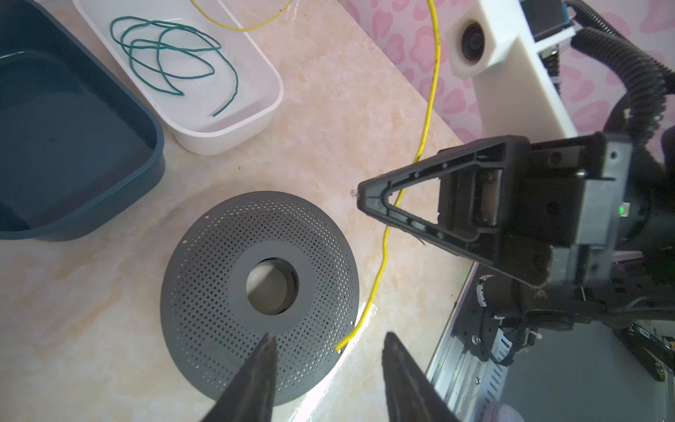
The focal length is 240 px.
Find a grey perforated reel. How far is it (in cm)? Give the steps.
Location: (226, 273)
Endpoints: (162, 286), (357, 307)
Apparent size = √((357 - 162)² + (307 - 286)²) = 196 px
True size ≈ 19.6 cm
Depth = focal length · true size / apparent size = 240 · 19.6 / 196 = 24.0 cm
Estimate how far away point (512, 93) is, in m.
0.134
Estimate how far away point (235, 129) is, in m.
0.292
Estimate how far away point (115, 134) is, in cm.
29.4
